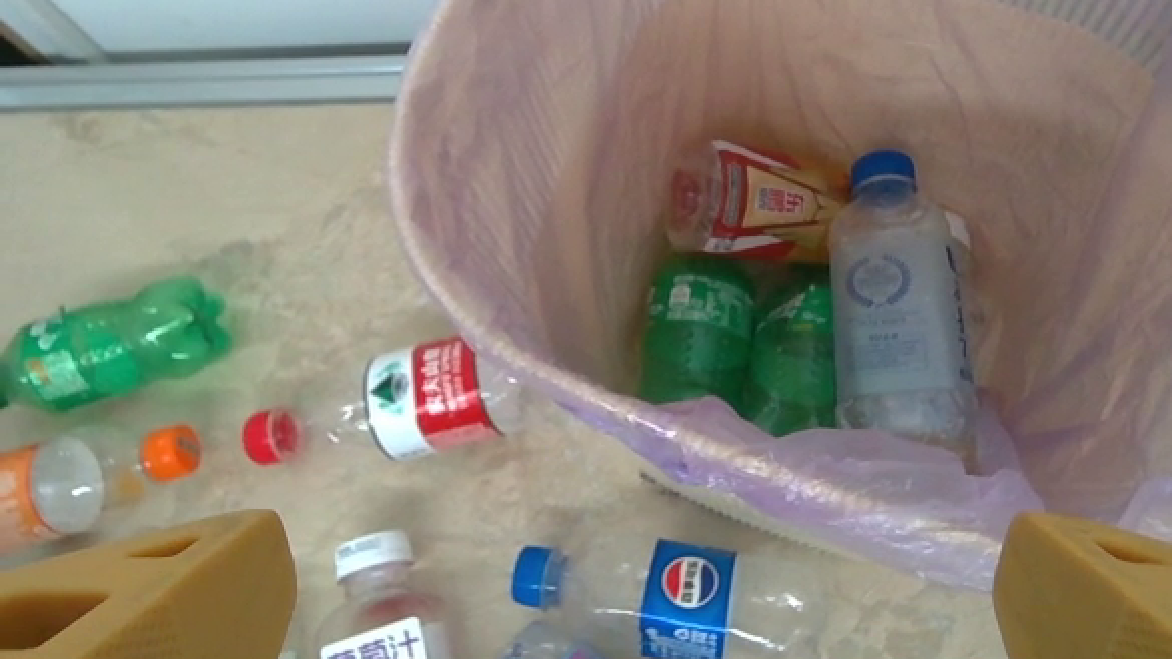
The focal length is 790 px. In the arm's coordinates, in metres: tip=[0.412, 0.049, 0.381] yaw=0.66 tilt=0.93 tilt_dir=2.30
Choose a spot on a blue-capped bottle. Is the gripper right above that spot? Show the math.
Blue-capped bottle: pixel (696, 607)
Where the gripper would land: (700, 626)
Gap right in the picture ≈ -0.001 m
Gap up in the picture ≈ 0.008 m
Picture right, in the arm's axes = (cos(yaw), sin(yaw)) = (cos(0.66), sin(0.66)) = (0.790, 0.613)
Picture up, in the arm's axes = (-sin(yaw), cos(yaw)) = (-0.613, 0.790)
Move = gap right * picture right + gap up * picture up = -0.001 * (0.790, 0.613) + 0.008 * (-0.613, 0.790) = (-0.006, 0.006) m
Goal = tip + move = (0.412, 0.049) + (-0.006, 0.006) = (0.406, 0.055) m
Distance to move = sqrt((-0.006)^2 + 0.006^2) = 0.008 m
Lined up (within 0.02 m)? 0.008 < 0.02, so yes
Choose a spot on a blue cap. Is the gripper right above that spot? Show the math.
Blue cap: pixel (541, 563)
Where the gripper would land: (700, 626)
Gap right in the picture ≈ -0.082 m
Gap up in the picture ≈ 0.030 m
Picture right, in the arm's axes = (cos(yaw), sin(yaw)) = (cos(0.66), sin(0.66)) = (0.790, 0.613)
Picture up, in the arm's axes = (-sin(yaw), cos(yaw)) = (-0.613, 0.790)
Move = gap right * picture right + gap up * picture up = -0.082 * (0.790, 0.613) + 0.030 * (-0.613, 0.790) = (-0.083, -0.027) m
Goal = tip + move = (0.412, 0.049) + (-0.083, -0.027) = (0.329, 0.022) m
Distance to move = sqrt((-0.083)^2 + (-0.027)^2) = 0.087 m
Lined up (within 0.02 m)? 0.087 >= 0.02, so no
